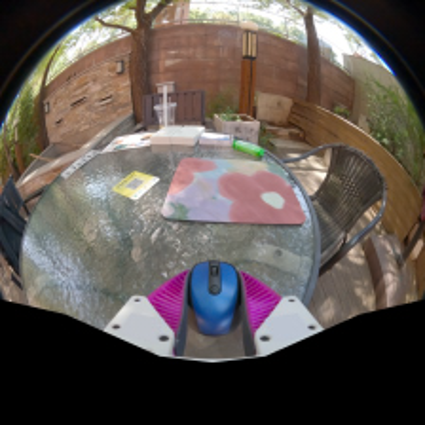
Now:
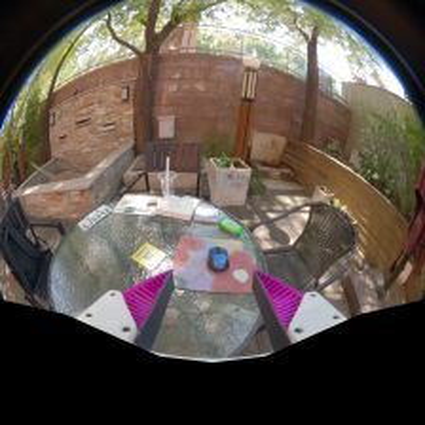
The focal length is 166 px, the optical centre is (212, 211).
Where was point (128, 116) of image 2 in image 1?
[124, 87]
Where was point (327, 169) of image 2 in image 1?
[337, 129]
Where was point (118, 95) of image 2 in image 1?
[113, 70]
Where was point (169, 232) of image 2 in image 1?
[167, 159]
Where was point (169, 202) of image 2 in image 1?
[168, 130]
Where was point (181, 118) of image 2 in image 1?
[180, 83]
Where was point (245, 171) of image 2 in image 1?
[253, 124]
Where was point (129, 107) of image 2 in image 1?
[125, 78]
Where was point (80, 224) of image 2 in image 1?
[63, 174]
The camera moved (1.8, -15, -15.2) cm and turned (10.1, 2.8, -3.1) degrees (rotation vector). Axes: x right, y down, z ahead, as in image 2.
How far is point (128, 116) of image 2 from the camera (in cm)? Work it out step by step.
In image 1: (124, 87)
Lens distortion: too large to triangulate
Depth ≈ 249.5 cm
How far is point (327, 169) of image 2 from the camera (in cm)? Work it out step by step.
In image 1: (337, 129)
Lens distortion: too large to triangulate
Depth ≈ 219.8 cm
